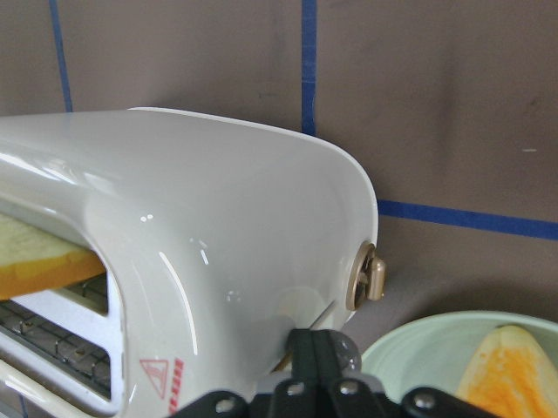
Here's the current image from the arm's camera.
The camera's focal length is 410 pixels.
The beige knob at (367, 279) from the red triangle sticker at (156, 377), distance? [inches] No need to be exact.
roughly 5 inches

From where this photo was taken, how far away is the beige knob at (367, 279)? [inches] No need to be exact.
I'd say 9 inches.

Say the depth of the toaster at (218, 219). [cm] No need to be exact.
14 centimeters from the camera.

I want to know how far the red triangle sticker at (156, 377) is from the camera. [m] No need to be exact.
That's 0.14 meters.

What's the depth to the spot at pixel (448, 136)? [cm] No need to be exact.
The spot at pixel (448, 136) sits about 23 centimeters away.

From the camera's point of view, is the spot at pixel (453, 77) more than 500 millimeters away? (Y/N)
N.

